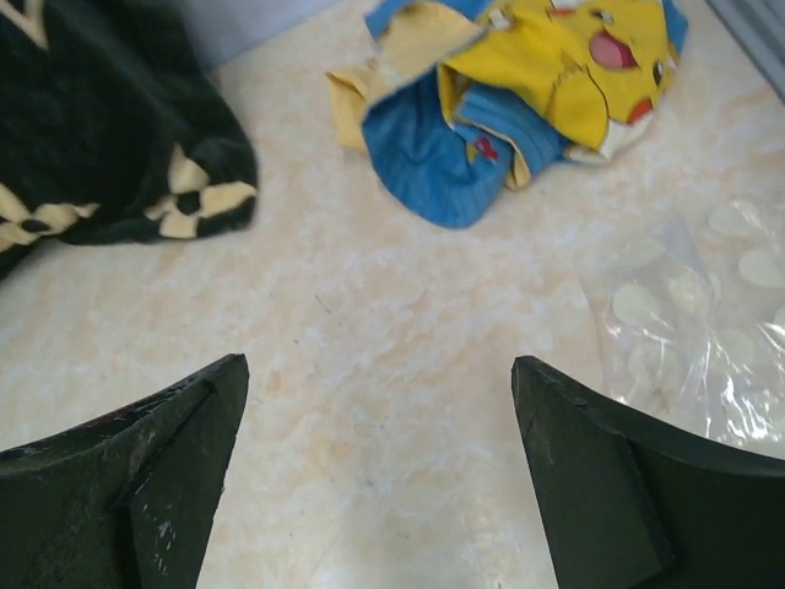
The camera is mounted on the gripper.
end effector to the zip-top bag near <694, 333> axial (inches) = 4
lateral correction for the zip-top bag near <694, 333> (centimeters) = 20 to the right
